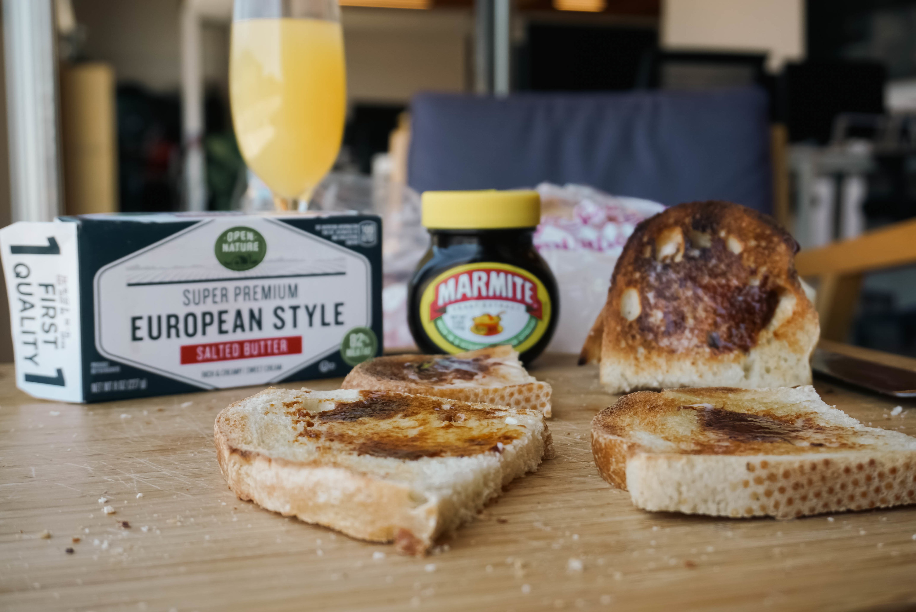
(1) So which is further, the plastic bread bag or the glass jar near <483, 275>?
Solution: the plastic bread bag
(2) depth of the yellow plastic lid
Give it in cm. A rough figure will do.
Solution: ~50 cm
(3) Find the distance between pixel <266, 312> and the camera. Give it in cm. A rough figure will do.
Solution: ~50 cm
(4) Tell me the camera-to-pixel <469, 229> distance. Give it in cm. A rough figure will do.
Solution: ~50 cm
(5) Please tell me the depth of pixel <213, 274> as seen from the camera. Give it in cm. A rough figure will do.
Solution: ~49 cm
